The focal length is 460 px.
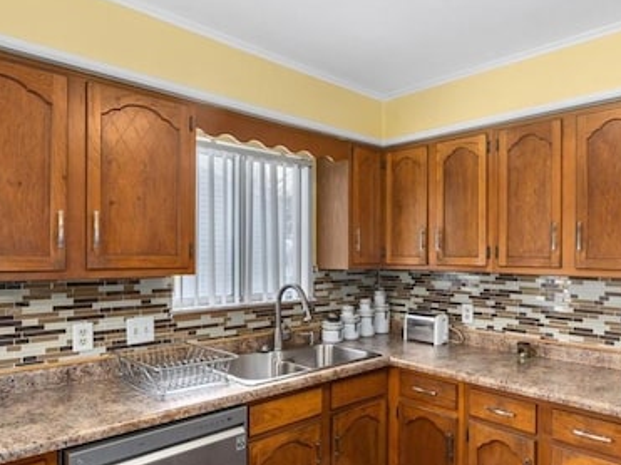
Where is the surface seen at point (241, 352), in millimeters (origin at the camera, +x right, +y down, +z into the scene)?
(-369, 675, 2554)

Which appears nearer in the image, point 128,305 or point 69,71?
point 69,71

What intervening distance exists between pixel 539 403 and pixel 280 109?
191 centimetres

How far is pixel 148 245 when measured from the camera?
78.4 inches

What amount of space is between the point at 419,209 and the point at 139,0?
5.68 ft

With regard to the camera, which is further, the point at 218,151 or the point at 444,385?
the point at 218,151

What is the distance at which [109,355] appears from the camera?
2117mm

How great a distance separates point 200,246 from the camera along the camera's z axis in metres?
2.56

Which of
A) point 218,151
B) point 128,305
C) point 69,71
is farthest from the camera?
point 218,151

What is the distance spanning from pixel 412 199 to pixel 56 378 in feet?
6.73

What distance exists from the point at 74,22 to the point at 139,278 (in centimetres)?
103

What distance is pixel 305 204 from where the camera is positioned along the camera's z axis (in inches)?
119

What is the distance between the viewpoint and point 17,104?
5.75 ft

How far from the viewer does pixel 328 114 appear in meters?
2.73

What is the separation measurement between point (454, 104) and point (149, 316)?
2.00 meters

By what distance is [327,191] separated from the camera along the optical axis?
301cm

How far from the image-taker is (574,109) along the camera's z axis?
6.84 ft

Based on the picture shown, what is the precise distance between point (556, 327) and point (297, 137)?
1774 millimetres

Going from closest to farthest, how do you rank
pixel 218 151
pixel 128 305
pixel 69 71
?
pixel 69 71, pixel 128 305, pixel 218 151

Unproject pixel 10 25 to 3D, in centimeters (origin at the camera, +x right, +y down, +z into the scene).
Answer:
(-101, -69, 176)

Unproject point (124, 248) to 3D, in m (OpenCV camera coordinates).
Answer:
(-0.73, 0.07, 1.93)

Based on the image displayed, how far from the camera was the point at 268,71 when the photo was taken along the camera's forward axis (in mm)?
2474
